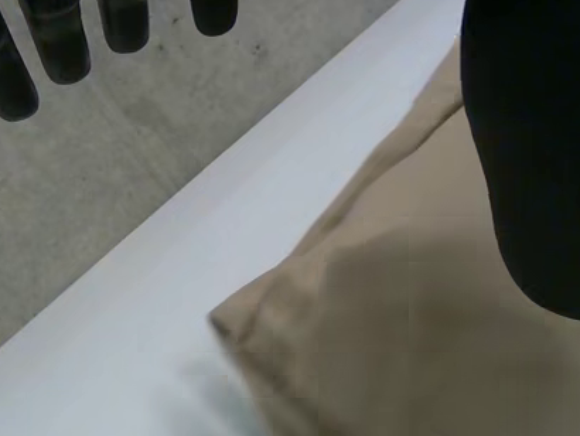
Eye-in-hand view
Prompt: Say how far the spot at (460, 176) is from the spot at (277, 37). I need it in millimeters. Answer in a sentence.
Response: The distance of the spot at (460, 176) from the spot at (277, 37) is about 507 mm.

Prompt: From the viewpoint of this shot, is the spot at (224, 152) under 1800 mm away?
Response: yes

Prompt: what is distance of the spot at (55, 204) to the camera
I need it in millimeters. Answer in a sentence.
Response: Looking through the camera, the spot at (55, 204) is about 634 mm away.

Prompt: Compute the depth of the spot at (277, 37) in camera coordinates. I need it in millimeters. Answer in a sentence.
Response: Relative to the camera, the spot at (277, 37) sits at a depth of 768 mm.

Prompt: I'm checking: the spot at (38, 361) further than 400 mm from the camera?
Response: yes

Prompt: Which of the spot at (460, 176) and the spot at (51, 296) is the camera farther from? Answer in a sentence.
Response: Seen from the camera, of the spot at (460, 176) and the spot at (51, 296) the further one is the spot at (51, 296).

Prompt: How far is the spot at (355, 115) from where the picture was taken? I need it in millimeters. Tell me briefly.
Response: The camera depth at the spot at (355, 115) is 522 mm.

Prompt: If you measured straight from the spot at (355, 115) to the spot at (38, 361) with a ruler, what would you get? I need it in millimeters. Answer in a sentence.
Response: In the real scene, the spot at (355, 115) and the spot at (38, 361) are separated by 369 mm, point to point.

